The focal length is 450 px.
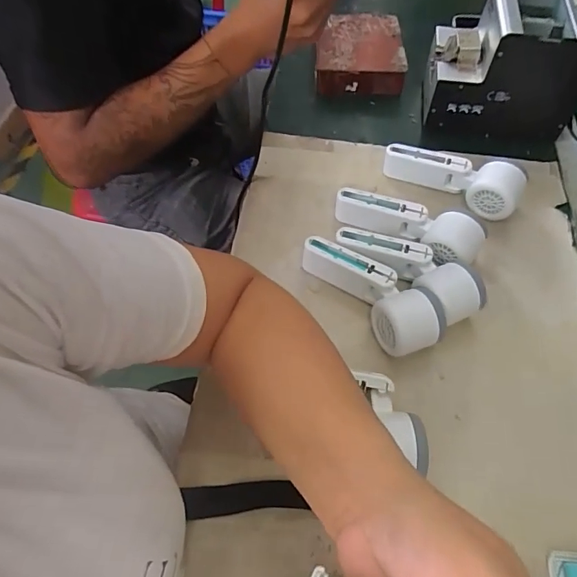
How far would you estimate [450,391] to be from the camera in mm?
447

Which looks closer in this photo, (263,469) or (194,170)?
(263,469)

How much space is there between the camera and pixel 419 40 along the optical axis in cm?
81.8

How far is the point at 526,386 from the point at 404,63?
475 mm

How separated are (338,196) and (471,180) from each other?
0.546 feet

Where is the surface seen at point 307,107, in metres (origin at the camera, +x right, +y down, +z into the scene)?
(0.029, -0.272, 0.676)

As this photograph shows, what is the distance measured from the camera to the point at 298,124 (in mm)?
681

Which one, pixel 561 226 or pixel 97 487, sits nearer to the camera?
pixel 97 487

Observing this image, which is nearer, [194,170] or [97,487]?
[97,487]

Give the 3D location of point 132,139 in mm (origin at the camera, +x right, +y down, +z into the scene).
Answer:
(-178, -171, 521)

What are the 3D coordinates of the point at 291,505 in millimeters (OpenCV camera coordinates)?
(3, 182, 382)

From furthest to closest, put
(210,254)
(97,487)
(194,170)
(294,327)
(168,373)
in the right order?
(194,170), (168,373), (210,254), (294,327), (97,487)

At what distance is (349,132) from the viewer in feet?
2.230

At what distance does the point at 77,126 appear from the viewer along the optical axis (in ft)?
1.634

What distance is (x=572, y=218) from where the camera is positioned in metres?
0.546

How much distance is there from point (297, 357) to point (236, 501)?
0.629 feet

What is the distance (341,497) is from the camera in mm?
219

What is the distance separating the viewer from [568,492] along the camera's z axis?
0.389 meters

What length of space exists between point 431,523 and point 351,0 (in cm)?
91.7

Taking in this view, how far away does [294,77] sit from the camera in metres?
0.661

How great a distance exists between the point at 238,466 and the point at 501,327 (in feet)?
0.973

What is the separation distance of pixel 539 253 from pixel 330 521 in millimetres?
434

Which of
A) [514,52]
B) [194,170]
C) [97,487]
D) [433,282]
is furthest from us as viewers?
[194,170]
